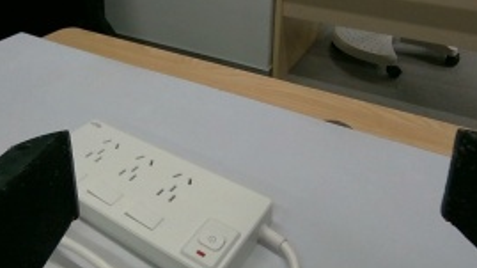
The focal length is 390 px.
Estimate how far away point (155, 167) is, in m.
0.344
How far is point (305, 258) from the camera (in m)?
0.294
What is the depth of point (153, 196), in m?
0.315
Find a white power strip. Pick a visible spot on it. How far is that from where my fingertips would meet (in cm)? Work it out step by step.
Where the fingertips would meet: pixel (255, 139), depth ≈ 11.2 cm
White power strip: pixel (164, 206), depth ≈ 30.6 cm
Forward = object depth − fingertip depth = 30.6 − 11.2 = 19.4 cm
Right of the fingertips ≈ -5.7 cm
Down from the fingertips ≈ 6.5 cm
Distance = √(forward² + right² + down²) = √(19.4² + (-5.7)² + 6.5²) = 21.2 cm
